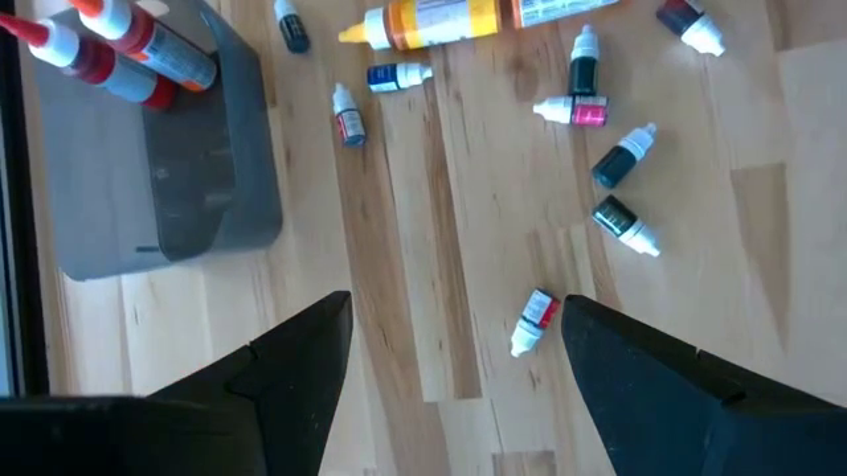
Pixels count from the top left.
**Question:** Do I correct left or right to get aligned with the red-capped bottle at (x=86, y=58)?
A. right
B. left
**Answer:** B

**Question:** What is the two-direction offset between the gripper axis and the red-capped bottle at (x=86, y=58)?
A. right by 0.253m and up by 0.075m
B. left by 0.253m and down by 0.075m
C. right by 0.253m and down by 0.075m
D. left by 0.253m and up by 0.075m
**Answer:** D

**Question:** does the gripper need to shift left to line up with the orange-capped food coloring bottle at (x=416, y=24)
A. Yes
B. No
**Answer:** A

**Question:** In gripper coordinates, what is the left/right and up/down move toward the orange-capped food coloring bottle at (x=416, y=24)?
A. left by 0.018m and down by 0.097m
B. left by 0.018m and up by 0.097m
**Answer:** B

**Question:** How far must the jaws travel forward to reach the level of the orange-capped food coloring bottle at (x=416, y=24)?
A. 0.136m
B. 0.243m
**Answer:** B

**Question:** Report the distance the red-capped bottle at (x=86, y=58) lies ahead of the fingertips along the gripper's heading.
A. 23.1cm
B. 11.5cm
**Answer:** A

